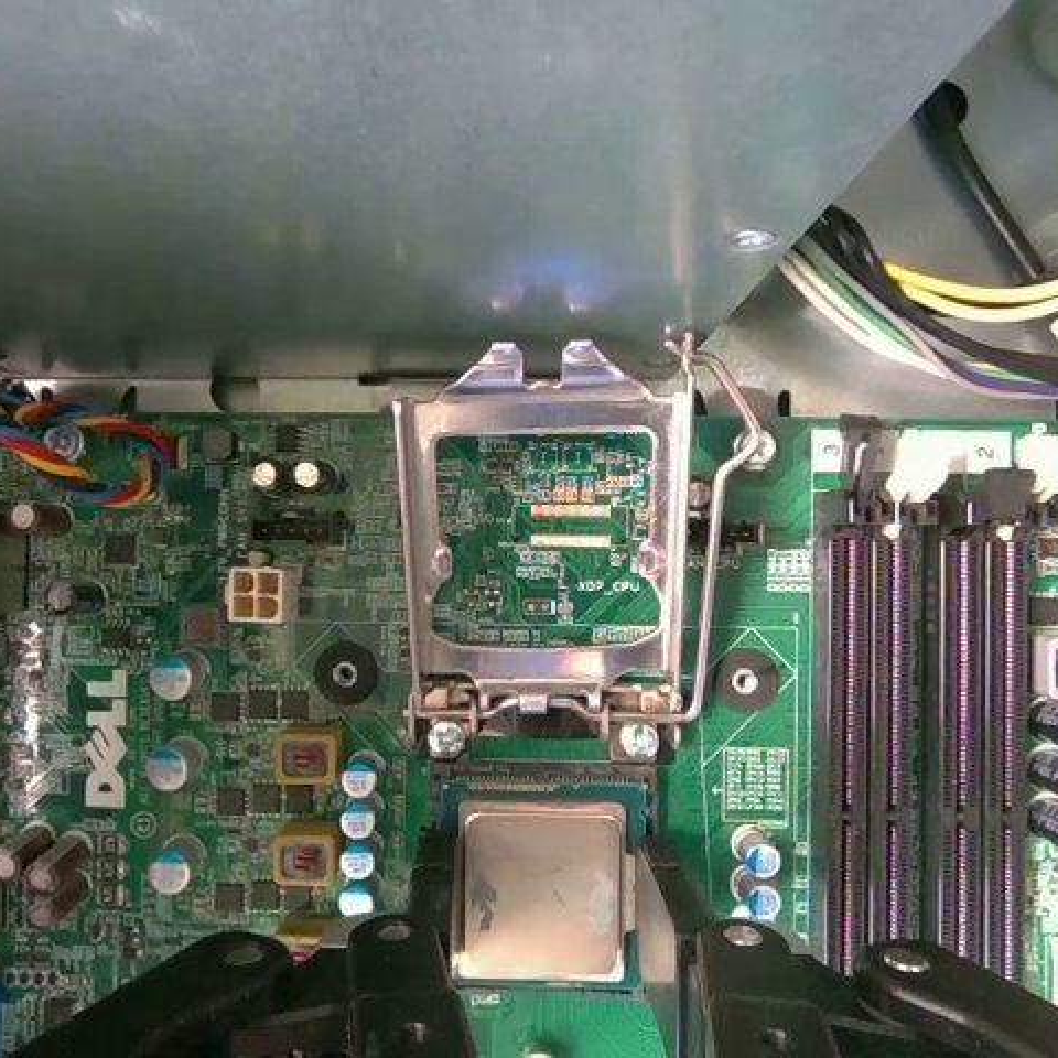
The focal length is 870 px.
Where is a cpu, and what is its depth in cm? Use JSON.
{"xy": [541, 880], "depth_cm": 15.6}
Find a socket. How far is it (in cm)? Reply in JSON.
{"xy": [536, 779], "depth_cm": 15.9}
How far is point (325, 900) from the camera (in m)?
0.16
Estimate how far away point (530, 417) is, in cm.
14.1
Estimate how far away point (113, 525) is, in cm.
16.6
